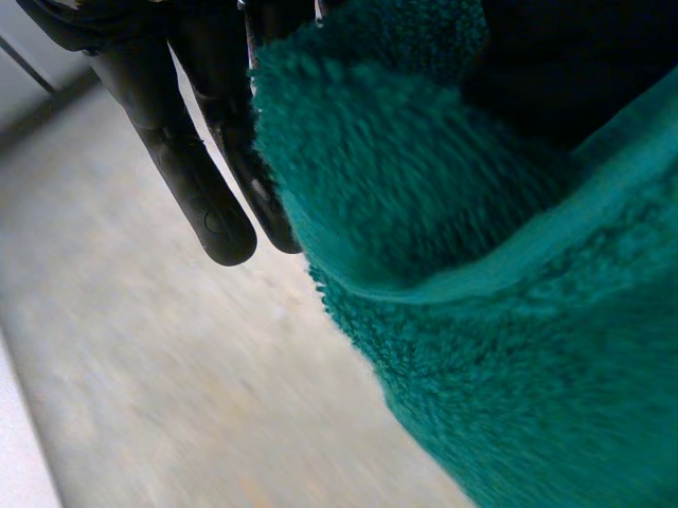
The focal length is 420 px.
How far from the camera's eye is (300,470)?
1.711ft

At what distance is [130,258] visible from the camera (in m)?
0.775

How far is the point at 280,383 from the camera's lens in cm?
58.5

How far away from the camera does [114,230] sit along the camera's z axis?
2.699 feet

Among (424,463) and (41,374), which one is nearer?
(424,463)

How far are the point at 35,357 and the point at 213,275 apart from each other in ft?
1.141

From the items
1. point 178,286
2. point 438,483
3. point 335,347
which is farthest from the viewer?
point 178,286

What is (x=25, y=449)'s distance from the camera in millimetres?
618

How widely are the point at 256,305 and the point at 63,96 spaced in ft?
3.098

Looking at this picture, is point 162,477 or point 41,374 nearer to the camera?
point 162,477

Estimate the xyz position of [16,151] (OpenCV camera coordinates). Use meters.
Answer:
(-0.829, -0.271, 1.055)

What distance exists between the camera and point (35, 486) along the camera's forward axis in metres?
0.584

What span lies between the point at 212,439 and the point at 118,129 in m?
0.776

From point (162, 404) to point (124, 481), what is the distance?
107 millimetres

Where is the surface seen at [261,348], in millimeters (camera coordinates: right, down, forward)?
(-118, 136, 619)

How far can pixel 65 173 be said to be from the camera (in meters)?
0.947

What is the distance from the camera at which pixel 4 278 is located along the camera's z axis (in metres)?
0.833

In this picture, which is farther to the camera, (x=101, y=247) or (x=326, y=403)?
(x=101, y=247)

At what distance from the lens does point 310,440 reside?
0.536 metres

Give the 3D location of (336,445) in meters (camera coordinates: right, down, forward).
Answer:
(-0.005, 0.238, 0.525)

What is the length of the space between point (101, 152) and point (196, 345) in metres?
0.585

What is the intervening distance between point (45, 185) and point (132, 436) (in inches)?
26.01

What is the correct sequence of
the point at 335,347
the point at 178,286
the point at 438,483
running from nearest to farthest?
1. the point at 438,483
2. the point at 335,347
3. the point at 178,286
